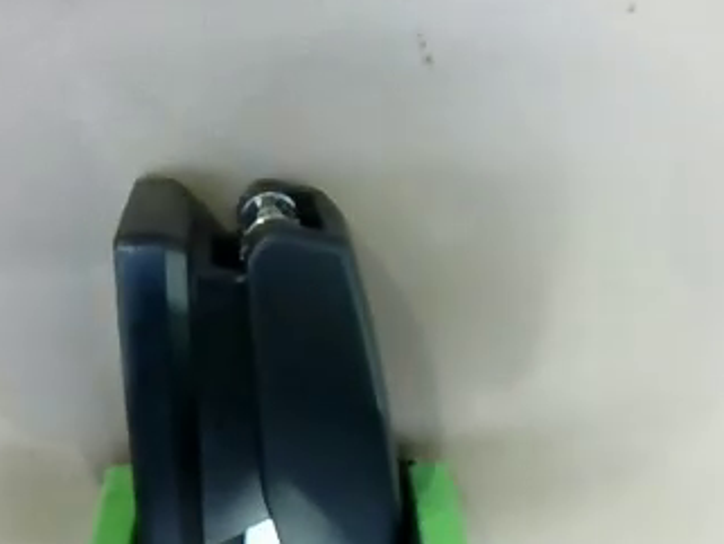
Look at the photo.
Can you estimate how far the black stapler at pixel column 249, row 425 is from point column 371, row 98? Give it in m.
About 0.055 m
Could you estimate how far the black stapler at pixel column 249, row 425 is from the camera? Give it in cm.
About 11.4 cm
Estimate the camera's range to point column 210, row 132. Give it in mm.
About 128 mm
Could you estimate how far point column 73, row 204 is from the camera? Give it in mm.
About 129 mm
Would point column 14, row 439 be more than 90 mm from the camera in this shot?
Yes
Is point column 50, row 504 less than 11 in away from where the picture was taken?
Yes
